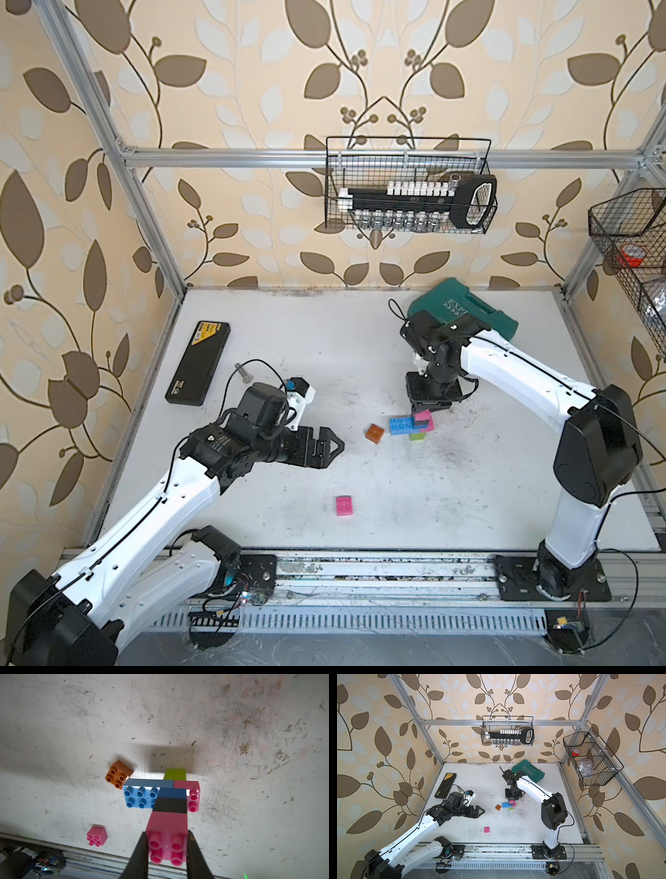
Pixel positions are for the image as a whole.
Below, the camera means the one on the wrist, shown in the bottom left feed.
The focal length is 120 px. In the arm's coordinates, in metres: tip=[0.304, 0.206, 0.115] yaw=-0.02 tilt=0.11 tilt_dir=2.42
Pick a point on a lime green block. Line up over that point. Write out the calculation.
Lime green block: at (175, 774)
Going straight down, the gripper lands at: (168, 839)
Error right in the image ≈ 0.003 m
Error up in the image ≈ 0.016 m
Image right, in the arm's axes = (cos(yaw), sin(yaw)) = (cos(-0.02), sin(-0.02)) = (1.000, -0.020)
Image up, in the arm's axes = (-sin(yaw), cos(yaw)) = (0.020, 1.000)
Move = error right × image right + error up × image up = 0.003 × (1.000, -0.020) + 0.016 × (0.020, 1.000) = (0.003, 0.016) m
Target = tip + move = (0.304, 0.206) + (0.003, 0.016) = (0.307, 0.222) m
Length of the move = √(0.003² + 0.016²) = 0.016 m
Lined up before the move (within 0.02 m)? 0.016 < 0.02, so yes
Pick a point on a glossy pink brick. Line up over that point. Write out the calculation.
Glossy pink brick: at (166, 821)
Going straight down, the gripper lands at: (168, 839)
Error right in the image ≈ -0.001 m
Error up in the image ≈ 0.016 m
Image right, in the arm's axes = (cos(yaw), sin(yaw)) = (cos(-0.02), sin(-0.02)) = (1.000, -0.020)
Image up, in the arm's axes = (-sin(yaw), cos(yaw)) = (0.020, 1.000)
Move = error right × image right + error up × image up = -0.001 × (1.000, -0.020) + 0.016 × (0.020, 1.000) = (-0.001, 0.016) m
Target = tip + move = (0.304, 0.206) + (-0.001, 0.016) = (0.303, 0.222) m
Length of the move = √((-0.001)² + 0.016²) = 0.016 m
Lined up before the move (within 0.02 m)? 0.016 < 0.02, so yes
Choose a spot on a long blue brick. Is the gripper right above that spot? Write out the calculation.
Long blue brick: at (140, 796)
Going straight down, the gripper lands at: (168, 839)
Error right in the image ≈ -0.039 m
Error up in the image ≈ 0.004 m
Image right, in the arm's axes = (cos(yaw), sin(yaw)) = (cos(-0.02), sin(-0.02)) = (1.000, -0.020)
Image up, in the arm's axes = (-sin(yaw), cos(yaw)) = (0.020, 1.000)
Move = error right × image right + error up × image up = -0.039 × (1.000, -0.020) + 0.004 × (0.020, 1.000) = (-0.039, 0.005) m
Target = tip + move = (0.304, 0.206) + (-0.039, 0.005) = (0.265, 0.211) m
Length of the move = √((-0.039)² + 0.005²) = 0.039 m
Lined up (within 0.02 m)? 0.039 ≥ 0.02, so no
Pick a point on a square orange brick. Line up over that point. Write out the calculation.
Square orange brick: at (118, 775)
Going straight down, the gripper lands at: (168, 839)
Error right in the image ≈ -0.086 m
Error up in the image ≈ 0.012 m
Image right, in the arm's axes = (cos(yaw), sin(yaw)) = (cos(-0.02), sin(-0.02)) = (1.000, -0.020)
Image up, in the arm's axes = (-sin(yaw), cos(yaw)) = (0.020, 1.000)
Move = error right × image right + error up × image up = -0.086 × (1.000, -0.020) + 0.012 × (0.020, 1.000) = (-0.086, 0.014) m
Target = tip + move = (0.304, 0.206) + (-0.086, 0.014) = (0.218, 0.220) m
Length of the move = √((-0.086)² + 0.014²) = 0.087 m
Lined up before the move (within 0.02 m)? 0.087 ≥ 0.02, so no
